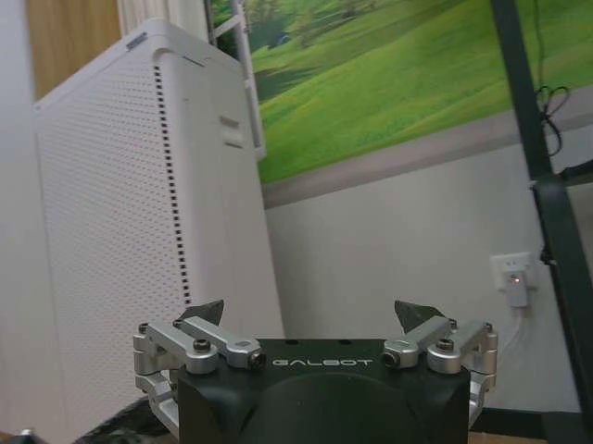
From the viewpoint of this photo, pixel (95, 273) is 86 centimetres away.
The image puts pixel (18, 114) at a depth of 111 centimetres.
The estimated depth of pixel (108, 312) from the camera is 83 centimetres.
The distance from the camera to pixel (407, 24) is 97 centimetres.
In this image, the depth of pixel (561, 310) is roughly 70 centimetres.
The distance from the camera to pixel (511, 317) is 86 centimetres.
